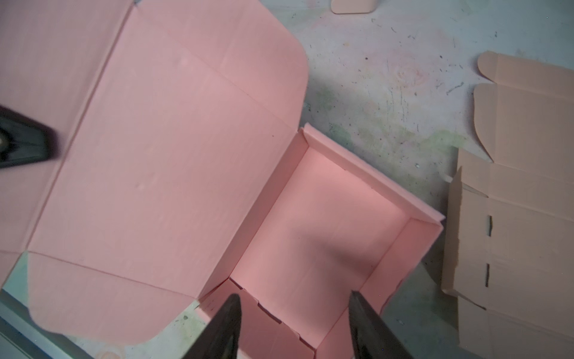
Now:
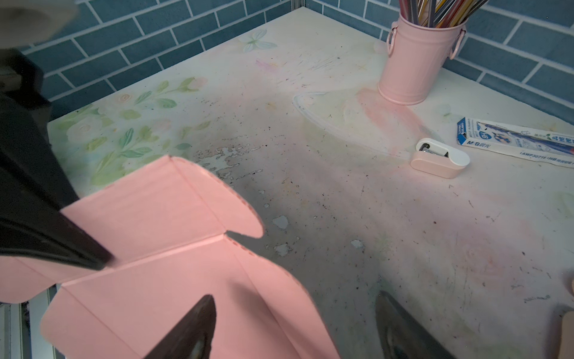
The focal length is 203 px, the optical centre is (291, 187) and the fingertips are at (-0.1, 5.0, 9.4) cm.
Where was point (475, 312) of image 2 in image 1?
[412, 118]
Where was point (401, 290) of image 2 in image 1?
[352, 127]
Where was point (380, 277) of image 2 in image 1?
[331, 125]
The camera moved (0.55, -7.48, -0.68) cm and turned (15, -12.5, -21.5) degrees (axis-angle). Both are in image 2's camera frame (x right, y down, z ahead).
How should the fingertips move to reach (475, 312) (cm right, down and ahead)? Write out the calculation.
Match in image 1: (412, 118)
Lens distortion: small, but non-square pixels can throw off triangulation
Estimated depth: about 21.4 cm
Right of the camera: about 19.4 cm
Down from the camera: about 12.3 cm
Offset = (right, down, depth) - fingertips = (19.4, 12.3, 21.4) - (-0.1, 5.0, 9.4) = (19.5, 7.3, 12.0) cm
Is that point where the fingertips would close? no
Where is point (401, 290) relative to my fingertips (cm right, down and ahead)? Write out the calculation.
Match in image 1: (352, 127)
Lens distortion: small, but non-square pixels can throw off triangulation
Estimated depth: about 22.9 cm
Right of the camera: about 12.4 cm
Down from the camera: about 10.8 cm
Offset = (right, down, depth) - fingertips = (12.4, 10.8, 22.9) - (-0.1, 5.0, 9.4) = (12.5, 5.8, 13.5) cm
Is that point where the fingertips would close? no
